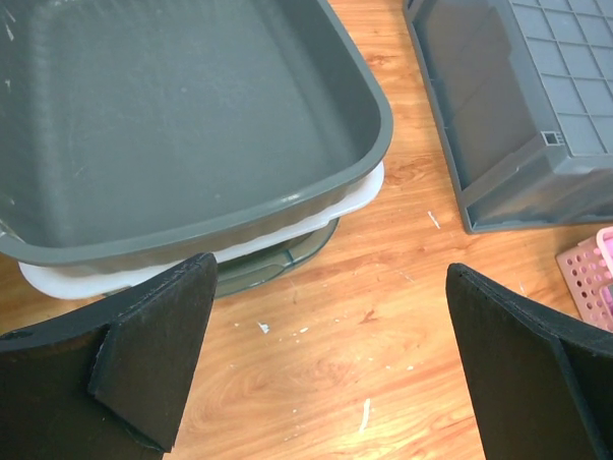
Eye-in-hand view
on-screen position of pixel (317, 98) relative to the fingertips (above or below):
above
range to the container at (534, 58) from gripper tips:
40.8 centimetres
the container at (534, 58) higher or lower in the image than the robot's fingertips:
higher
